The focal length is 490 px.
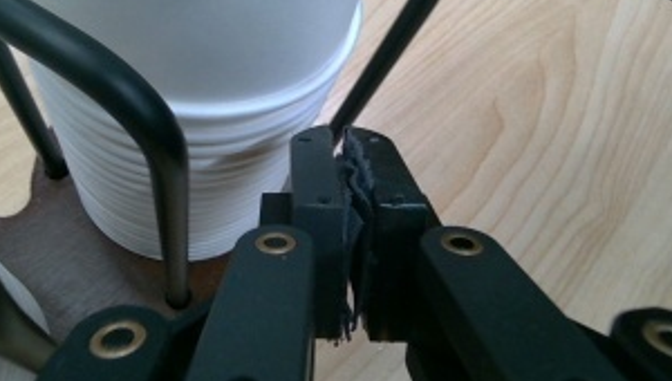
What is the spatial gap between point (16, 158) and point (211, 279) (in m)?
0.090

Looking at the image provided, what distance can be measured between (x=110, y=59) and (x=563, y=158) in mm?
248

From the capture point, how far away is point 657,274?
0.808 feet

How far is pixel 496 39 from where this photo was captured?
28.9cm

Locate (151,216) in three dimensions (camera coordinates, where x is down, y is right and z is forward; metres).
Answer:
(0.007, -0.051, 0.130)

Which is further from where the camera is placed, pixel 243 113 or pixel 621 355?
pixel 243 113

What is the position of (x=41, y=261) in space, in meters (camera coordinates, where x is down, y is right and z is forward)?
(0.023, -0.097, 0.153)

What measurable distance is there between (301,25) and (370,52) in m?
0.177

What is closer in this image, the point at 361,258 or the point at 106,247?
the point at 361,258

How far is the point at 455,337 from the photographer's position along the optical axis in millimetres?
64

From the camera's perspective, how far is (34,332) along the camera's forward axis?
0.070 meters

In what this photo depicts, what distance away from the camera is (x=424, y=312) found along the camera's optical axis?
80mm

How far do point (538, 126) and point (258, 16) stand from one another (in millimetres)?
224

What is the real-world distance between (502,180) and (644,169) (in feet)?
0.298

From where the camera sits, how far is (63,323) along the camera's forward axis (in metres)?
0.147

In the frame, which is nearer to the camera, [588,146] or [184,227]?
[184,227]

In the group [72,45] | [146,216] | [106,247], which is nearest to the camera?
[72,45]

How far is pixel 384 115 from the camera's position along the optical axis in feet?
0.781

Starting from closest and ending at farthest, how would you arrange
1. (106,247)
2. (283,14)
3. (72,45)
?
1. (72,45)
2. (283,14)
3. (106,247)

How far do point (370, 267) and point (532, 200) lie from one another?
7.15 inches

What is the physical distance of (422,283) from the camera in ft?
0.244

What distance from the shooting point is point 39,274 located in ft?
0.496

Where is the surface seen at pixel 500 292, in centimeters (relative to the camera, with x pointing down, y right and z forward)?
(1.3, 2.1, 6.4)
